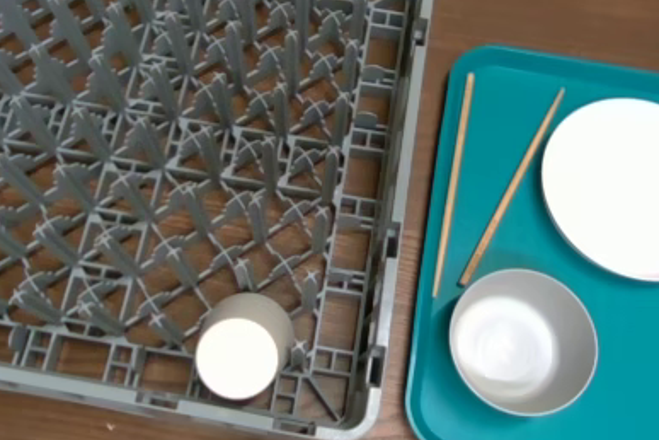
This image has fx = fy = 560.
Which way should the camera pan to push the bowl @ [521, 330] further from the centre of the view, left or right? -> Left.
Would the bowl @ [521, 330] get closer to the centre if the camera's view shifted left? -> No.
